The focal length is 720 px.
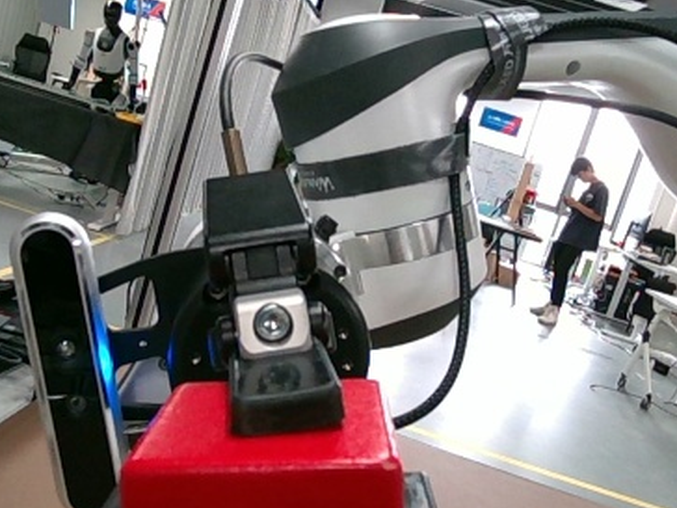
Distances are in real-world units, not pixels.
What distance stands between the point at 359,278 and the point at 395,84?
0.103m

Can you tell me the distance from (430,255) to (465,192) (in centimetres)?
4.2

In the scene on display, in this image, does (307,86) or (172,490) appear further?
(307,86)

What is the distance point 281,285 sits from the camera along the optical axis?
0.173 meters

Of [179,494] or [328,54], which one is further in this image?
[328,54]

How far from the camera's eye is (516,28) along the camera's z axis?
38.8 cm

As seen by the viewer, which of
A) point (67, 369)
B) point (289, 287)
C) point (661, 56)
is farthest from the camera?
point (661, 56)

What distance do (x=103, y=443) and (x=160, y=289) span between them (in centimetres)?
7.4

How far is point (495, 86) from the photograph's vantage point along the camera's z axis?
0.397 metres

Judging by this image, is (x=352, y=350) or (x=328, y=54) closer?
(x=352, y=350)

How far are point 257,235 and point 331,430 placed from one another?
0.059m

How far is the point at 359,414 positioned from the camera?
0.498ft

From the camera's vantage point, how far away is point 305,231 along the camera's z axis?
0.187 meters

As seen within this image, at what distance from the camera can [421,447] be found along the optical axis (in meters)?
1.338

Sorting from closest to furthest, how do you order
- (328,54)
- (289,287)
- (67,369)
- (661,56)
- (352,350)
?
(289,287), (352,350), (67,369), (328,54), (661,56)

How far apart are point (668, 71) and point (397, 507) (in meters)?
0.365

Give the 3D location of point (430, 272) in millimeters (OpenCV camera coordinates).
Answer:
(50, 10, 393)

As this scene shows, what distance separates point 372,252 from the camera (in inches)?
15.23

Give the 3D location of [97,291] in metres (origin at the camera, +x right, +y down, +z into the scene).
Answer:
(-0.082, 0.013, 0.244)

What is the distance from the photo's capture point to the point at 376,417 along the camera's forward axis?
150 millimetres

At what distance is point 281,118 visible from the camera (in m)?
0.393

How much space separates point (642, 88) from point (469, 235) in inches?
5.29

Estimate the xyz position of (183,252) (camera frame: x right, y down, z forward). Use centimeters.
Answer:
(-6.5, -0.1, 29.9)
